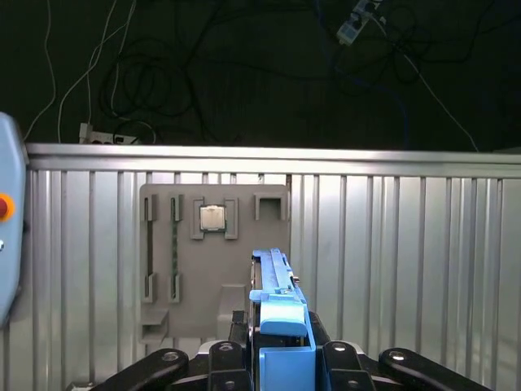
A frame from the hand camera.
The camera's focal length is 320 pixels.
Query: is the processor chip thinner than 90 millimetres across
A. No
B. Yes
Result: B
Query: Which object, the disk or the grey fixture tray, has more distance to the camera?
A. the disk
B. the grey fixture tray
Result: B
Query: Compute the depth of the processor chip in camera coordinates.
A. 940 millimetres
B. 439 millimetres
Result: B
Query: Tell me how far into the scene the ribbed metal table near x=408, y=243 sits, measured from the camera.
A. 475 millimetres
B. 936 millimetres
C. 3638 millimetres
D. 1846 millimetres
Result: A
